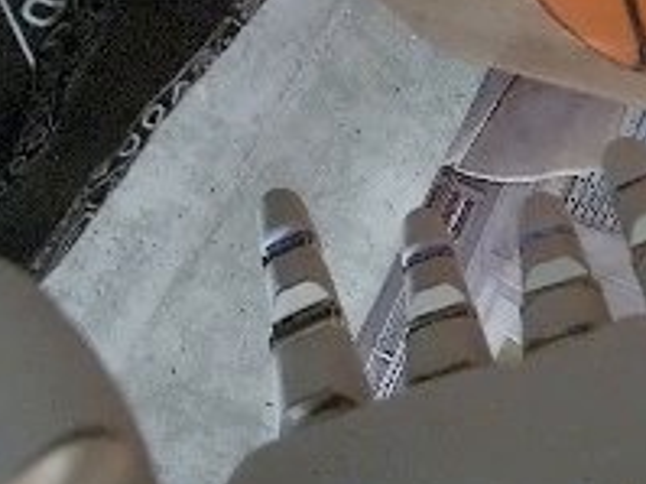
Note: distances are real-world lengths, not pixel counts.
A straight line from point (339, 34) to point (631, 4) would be 720 mm long.
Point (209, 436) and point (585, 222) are 557 mm apart.
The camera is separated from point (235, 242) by 894 mm.
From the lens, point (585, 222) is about 664 mm away.
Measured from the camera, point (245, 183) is 875 mm away.
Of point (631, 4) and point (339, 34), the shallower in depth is point (631, 4).
